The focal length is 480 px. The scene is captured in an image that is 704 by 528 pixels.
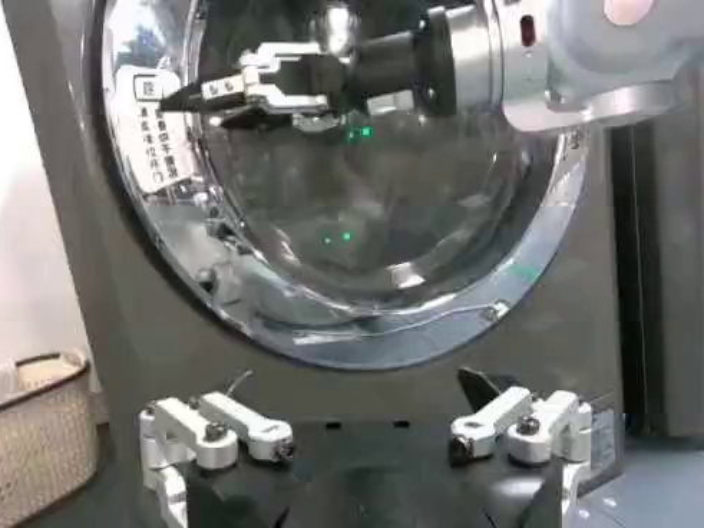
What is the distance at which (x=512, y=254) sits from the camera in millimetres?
524

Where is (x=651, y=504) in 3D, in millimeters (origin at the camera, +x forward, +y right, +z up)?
(637, 402, -323)

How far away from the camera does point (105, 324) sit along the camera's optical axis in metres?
0.451

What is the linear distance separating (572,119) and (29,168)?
3.595ft

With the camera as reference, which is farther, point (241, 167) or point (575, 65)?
point (241, 167)

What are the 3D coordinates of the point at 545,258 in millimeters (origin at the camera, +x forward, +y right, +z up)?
(533, 216, 6)

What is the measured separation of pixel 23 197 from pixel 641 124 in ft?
3.831

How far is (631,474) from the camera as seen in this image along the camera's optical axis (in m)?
0.698

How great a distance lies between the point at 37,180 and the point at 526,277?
102.5cm

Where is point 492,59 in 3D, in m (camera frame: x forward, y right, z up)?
(0.293, 0.086, 0.125)

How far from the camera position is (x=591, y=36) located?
0.274 metres

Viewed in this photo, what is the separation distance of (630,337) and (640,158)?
0.276 meters

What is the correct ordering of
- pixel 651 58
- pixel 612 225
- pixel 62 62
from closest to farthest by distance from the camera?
pixel 651 58, pixel 62 62, pixel 612 225

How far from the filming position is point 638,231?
28.40 inches

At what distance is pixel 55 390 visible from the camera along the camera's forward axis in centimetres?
76.9

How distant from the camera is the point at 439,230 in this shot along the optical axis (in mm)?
523

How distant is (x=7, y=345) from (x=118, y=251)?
0.812 metres

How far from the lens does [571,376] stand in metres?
0.658

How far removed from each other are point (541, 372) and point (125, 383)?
513 mm

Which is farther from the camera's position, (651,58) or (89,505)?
(89,505)

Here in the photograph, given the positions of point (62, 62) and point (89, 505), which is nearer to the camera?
point (62, 62)

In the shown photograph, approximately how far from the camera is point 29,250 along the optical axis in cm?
101.1

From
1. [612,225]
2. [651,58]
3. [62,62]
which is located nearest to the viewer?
[651,58]
